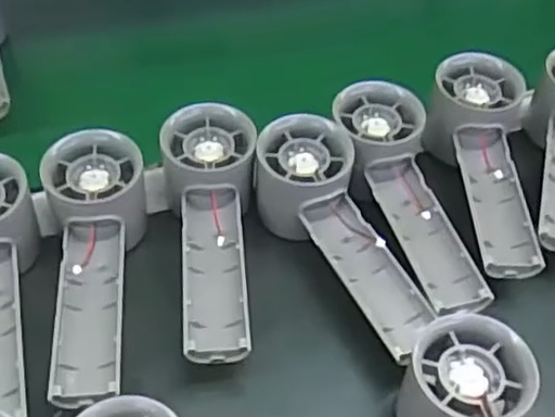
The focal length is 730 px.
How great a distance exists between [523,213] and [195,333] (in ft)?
0.677

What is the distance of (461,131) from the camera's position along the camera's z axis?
0.470 meters

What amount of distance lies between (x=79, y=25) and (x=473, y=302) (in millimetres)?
814

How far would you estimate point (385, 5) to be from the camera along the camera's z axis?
4.078ft

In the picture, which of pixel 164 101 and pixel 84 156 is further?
pixel 164 101

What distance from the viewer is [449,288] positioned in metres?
0.409

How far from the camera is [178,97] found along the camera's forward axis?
45.68 inches

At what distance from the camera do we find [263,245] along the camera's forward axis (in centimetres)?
44.9

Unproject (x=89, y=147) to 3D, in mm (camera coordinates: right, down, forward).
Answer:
(-111, -36, 424)

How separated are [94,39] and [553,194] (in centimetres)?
79.2

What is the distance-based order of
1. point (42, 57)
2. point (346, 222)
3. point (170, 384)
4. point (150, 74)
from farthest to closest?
point (150, 74) > point (42, 57) > point (346, 222) > point (170, 384)

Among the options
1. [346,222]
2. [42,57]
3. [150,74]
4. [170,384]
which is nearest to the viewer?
[170,384]

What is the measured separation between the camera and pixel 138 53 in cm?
110.5

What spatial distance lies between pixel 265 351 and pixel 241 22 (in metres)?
0.870

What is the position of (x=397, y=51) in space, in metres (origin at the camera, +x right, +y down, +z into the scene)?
(0.205, -0.268, 1.250)

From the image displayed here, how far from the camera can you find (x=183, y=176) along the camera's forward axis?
427mm

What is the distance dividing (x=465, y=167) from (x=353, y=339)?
13.0 cm

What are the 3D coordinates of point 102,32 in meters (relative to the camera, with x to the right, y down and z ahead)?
(-0.259, -0.260, 1.065)

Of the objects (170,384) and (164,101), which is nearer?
(170,384)

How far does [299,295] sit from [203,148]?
4.15 inches

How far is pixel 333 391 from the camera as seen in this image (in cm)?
39.0

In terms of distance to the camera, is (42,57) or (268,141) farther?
(42,57)

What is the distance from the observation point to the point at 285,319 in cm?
41.3
